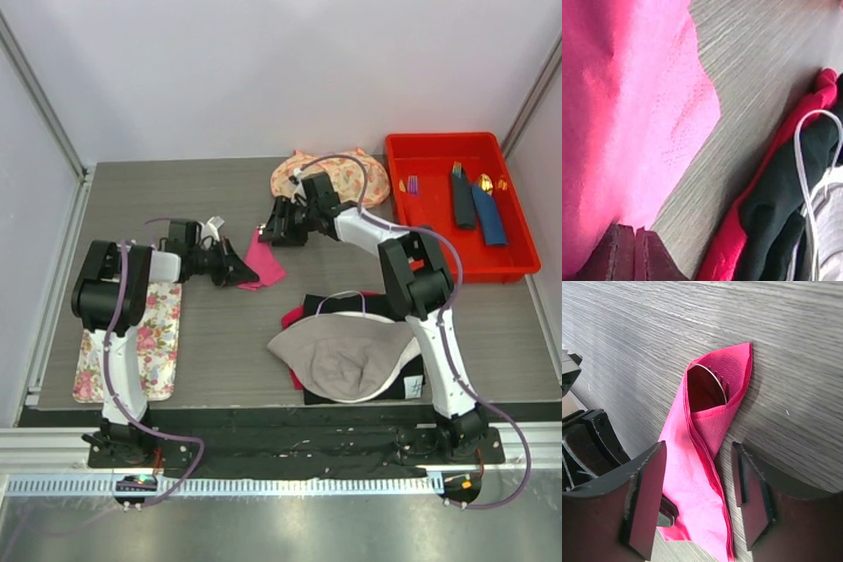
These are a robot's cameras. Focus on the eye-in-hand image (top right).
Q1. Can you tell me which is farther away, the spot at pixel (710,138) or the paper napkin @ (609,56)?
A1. The spot at pixel (710,138).

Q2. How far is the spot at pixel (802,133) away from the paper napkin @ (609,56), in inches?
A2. ~10.0 in.

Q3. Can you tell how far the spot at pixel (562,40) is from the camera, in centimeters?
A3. ~9.4 cm.

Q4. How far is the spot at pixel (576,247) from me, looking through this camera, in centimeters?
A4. ~10.8 cm.

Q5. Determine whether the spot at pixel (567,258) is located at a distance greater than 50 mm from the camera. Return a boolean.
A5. True

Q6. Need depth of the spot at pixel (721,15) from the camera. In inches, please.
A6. ~7.8 in.

